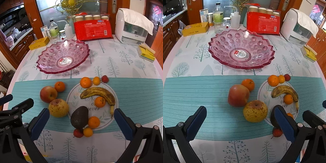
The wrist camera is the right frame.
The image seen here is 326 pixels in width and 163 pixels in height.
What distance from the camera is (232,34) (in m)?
0.38

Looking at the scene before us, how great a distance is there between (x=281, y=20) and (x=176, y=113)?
91.6 cm

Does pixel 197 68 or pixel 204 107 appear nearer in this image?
pixel 204 107

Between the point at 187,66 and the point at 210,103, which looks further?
the point at 187,66

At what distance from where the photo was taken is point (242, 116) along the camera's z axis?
24.8 centimetres

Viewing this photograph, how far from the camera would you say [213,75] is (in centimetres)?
30.0

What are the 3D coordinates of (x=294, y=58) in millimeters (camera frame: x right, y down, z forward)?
(332, -148, 453)

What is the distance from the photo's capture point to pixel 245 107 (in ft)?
0.75

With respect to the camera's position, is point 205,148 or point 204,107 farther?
point 205,148

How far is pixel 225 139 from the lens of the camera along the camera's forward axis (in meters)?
0.20

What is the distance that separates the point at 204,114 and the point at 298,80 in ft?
1.44

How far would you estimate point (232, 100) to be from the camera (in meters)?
0.22

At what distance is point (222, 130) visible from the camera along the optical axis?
0.701 ft

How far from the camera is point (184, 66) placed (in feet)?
0.97

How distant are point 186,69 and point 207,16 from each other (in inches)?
17.14

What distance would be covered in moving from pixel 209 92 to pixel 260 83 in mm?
193

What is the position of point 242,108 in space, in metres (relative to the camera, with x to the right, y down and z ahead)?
(-0.005, 0.087, 0.260)

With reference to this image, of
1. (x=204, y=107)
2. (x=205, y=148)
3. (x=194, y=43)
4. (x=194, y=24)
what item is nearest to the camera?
(x=204, y=107)

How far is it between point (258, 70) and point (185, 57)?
1.165 ft

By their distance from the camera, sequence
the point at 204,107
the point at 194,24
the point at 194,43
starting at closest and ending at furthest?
the point at 204,107
the point at 194,43
the point at 194,24

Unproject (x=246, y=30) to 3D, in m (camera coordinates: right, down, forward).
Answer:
(0.013, -0.271, 0.382)

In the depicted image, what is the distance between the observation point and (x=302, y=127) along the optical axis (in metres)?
0.06

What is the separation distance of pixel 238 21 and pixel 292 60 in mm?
447
